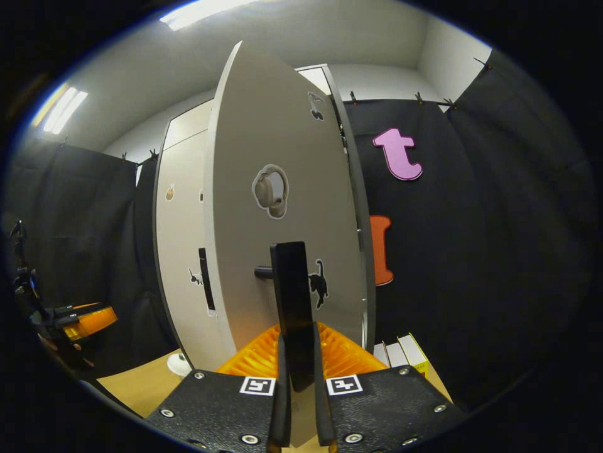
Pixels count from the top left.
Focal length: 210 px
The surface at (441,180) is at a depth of 679 mm.
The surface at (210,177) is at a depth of 123 mm.
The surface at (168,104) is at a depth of 1679 mm.
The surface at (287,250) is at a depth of 120 mm.
